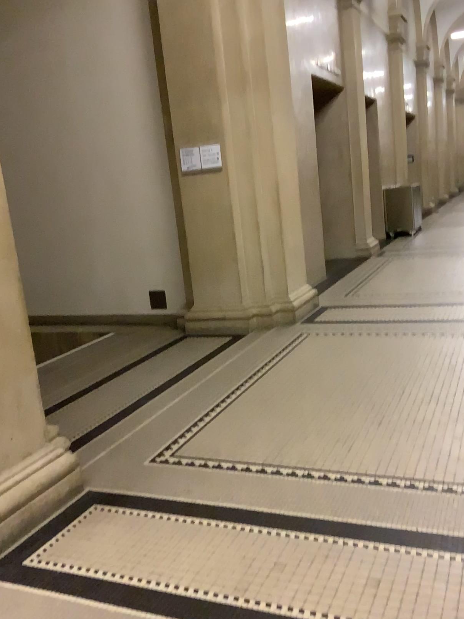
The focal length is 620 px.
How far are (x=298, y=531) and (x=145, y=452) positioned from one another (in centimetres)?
119

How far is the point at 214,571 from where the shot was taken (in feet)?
7.55

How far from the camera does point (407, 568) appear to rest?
222cm

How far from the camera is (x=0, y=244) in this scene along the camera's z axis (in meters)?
2.75

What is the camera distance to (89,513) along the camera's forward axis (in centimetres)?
289

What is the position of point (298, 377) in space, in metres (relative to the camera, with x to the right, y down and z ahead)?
(0.47, 0.49, 4.40)

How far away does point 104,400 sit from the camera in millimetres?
4382

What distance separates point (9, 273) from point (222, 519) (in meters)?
1.45

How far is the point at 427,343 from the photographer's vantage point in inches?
194

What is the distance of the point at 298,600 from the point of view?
211cm

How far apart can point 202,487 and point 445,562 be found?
46.9 inches

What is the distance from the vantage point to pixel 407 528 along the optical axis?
2.47 metres

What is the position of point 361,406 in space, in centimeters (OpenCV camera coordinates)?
(80, 60, 376)

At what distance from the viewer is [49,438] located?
10.1 ft

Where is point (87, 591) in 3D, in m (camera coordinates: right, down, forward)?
(-0.53, 1.04, 2.29)

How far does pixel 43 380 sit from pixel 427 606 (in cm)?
360

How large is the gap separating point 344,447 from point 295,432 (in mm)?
341
